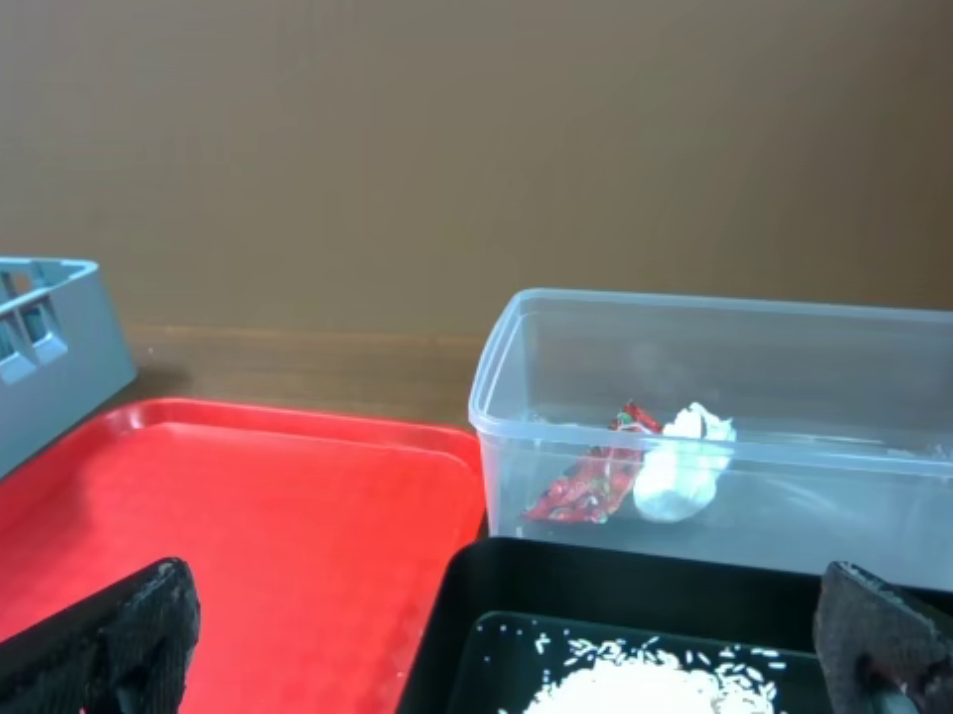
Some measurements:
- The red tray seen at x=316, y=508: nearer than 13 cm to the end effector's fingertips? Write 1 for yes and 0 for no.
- 0
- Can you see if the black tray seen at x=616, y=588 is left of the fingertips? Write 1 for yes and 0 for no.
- 0
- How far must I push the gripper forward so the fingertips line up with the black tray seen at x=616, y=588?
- ~16.4 cm
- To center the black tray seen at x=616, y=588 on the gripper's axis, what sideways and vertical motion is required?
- 5.2 cm to the right, 16.0 cm down
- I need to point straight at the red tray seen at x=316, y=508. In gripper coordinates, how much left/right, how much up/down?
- 11.8 cm to the left, 17.9 cm down
